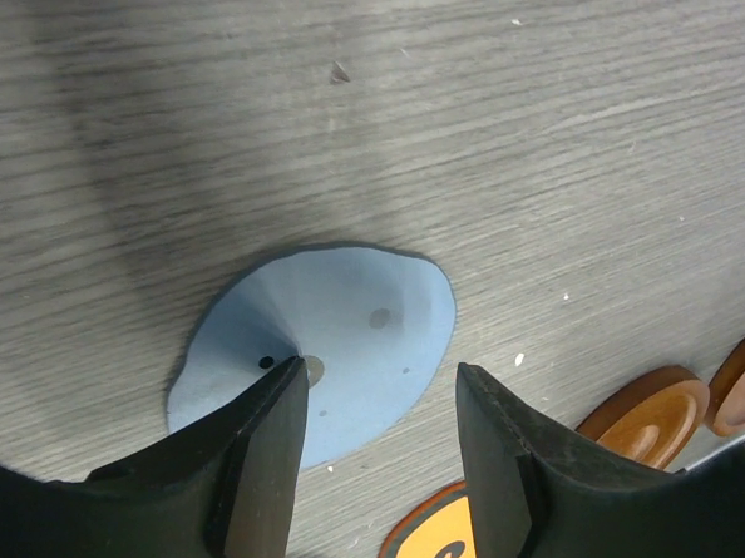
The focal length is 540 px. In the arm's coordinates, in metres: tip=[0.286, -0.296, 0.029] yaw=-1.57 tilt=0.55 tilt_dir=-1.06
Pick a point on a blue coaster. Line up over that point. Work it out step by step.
Blue coaster: pixel (346, 306)
Going straight down, the gripper lands at: (357, 343)
Error right in the image ≈ -0.003 m
Error up in the image ≈ 0.014 m
Image right, in the arm's axes = (cos(yaw), sin(yaw)) = (cos(-1.57), sin(-1.57)) = (0.001, -1.000)
Image up, in the arm's axes = (-sin(yaw), cos(yaw)) = (1.000, 0.001)
Move = error right × image right + error up × image up = -0.003 × (0.001, -1.000) + 0.014 × (1.000, 0.001) = (0.014, 0.003) m
New position = tip + move = (0.286, -0.296) + (0.014, 0.003) = (0.300, -0.293) m
Length of the move = √(0.014² + 0.003²) = 0.014 m
Lined up already (within 0.02 m)? 0.014 < 0.02, so yes
